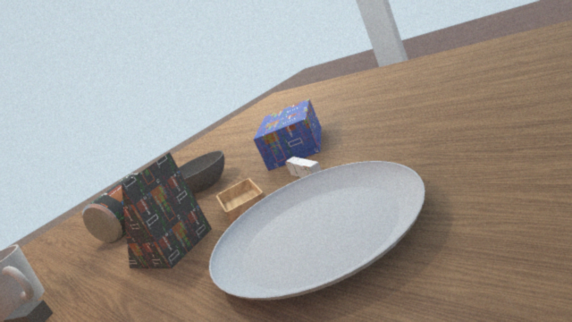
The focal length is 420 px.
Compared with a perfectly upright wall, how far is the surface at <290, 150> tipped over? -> Roughly 0°.
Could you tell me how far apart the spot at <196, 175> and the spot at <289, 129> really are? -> Roughly 0.172 meters.
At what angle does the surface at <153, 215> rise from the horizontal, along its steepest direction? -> Roughly 90°.
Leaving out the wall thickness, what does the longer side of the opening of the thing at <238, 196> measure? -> Roughly 0.081 meters.
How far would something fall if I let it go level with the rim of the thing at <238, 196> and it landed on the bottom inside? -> Roughly 0.017 meters.
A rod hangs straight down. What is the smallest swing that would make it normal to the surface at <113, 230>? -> Roughly 90°.
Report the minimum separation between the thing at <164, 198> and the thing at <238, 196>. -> Roughly 0.025 meters.
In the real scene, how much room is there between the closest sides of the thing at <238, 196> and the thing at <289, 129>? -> Roughly 0.057 meters.
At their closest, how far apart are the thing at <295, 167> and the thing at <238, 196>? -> Roughly 0.055 meters.
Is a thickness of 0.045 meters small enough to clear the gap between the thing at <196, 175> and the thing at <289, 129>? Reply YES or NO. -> YES.
